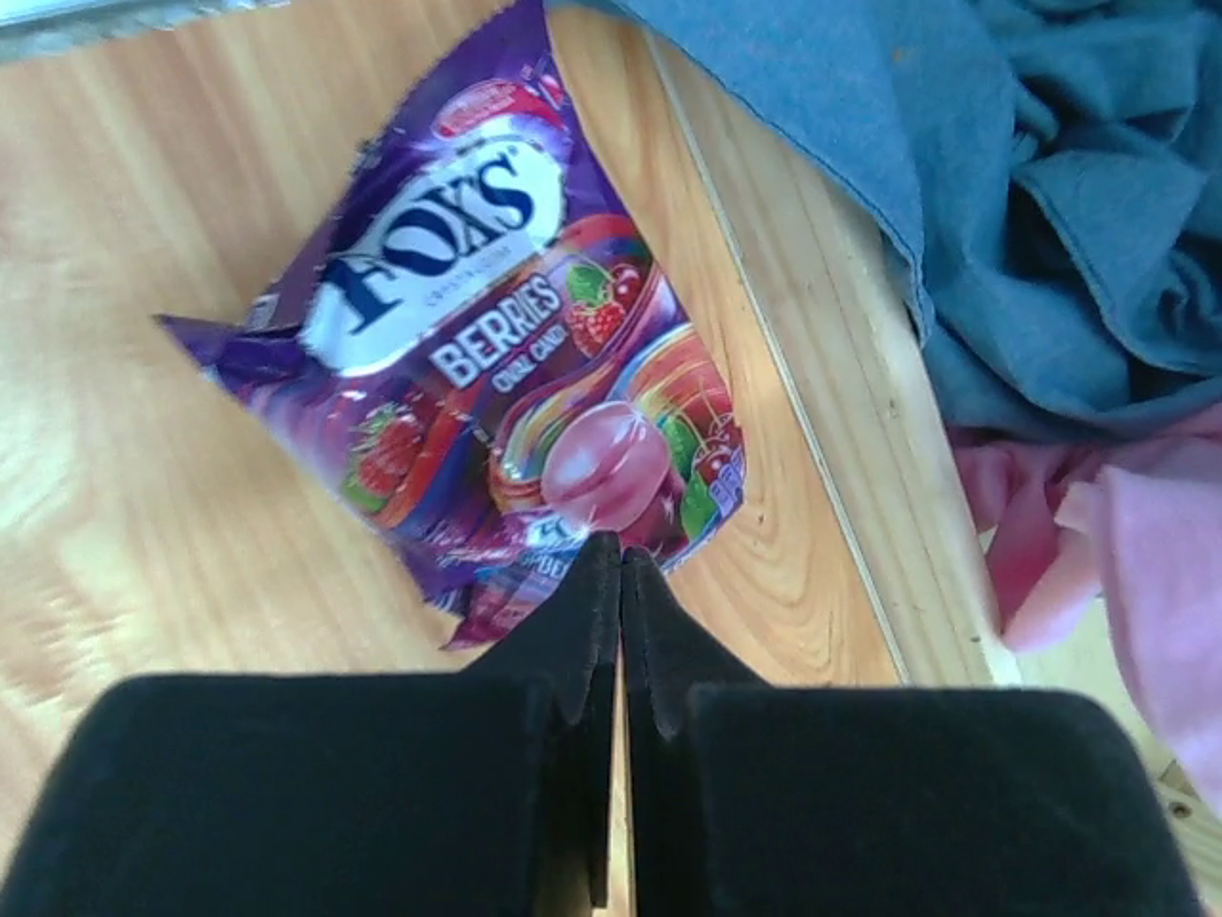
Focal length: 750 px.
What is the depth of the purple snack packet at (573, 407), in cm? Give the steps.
Real size ≈ 13.7 cm
Opposite edges: (355, 166), (697, 545)
Size in pixels = √((697 − 355)² + (545 − 166)²) = 510 px
Distance = focal length × real size ÷ size in pixels = 750 × 13.7 ÷ 510 = 20.1 cm
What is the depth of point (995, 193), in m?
0.240
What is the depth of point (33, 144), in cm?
16.4
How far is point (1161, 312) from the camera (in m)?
0.263
